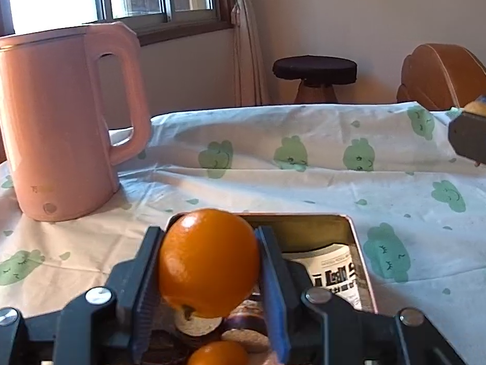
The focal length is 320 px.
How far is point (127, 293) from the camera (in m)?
0.079
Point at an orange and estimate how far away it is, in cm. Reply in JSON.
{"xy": [207, 260], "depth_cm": 9.4}
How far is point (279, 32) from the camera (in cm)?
241.4
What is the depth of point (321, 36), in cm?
227.6
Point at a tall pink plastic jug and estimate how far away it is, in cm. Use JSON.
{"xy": [61, 153], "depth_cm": 32.0}
